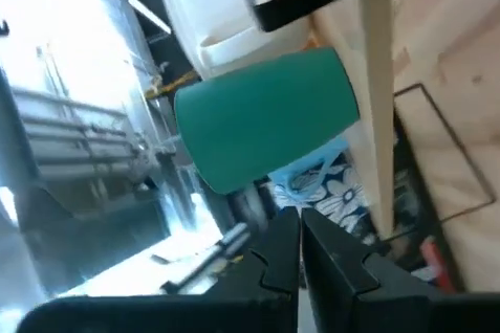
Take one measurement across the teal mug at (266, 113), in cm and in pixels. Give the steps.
True size: about 6.7 cm
Edges: (248, 67), (286, 163)
Size in the image = sqrt((286 - 248)^2 + (163 - 67)^2) = 103 px
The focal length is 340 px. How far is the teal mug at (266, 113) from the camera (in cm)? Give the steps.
Depth = focal length * true size / size in the image = 340 * 6.7 / 103 = 22.1 cm
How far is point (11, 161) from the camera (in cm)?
152.6
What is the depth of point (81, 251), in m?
2.005
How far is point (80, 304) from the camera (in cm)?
3.4
